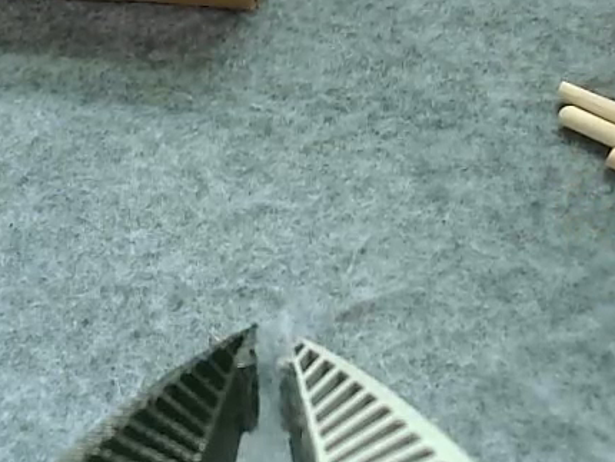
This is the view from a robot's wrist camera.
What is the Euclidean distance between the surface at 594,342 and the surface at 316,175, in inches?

3.2 in

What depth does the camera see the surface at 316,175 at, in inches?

7.2 in

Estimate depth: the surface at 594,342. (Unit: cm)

15.6 cm

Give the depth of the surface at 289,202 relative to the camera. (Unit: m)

0.181 m

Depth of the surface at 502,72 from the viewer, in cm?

19.0 cm

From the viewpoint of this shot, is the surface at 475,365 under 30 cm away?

yep

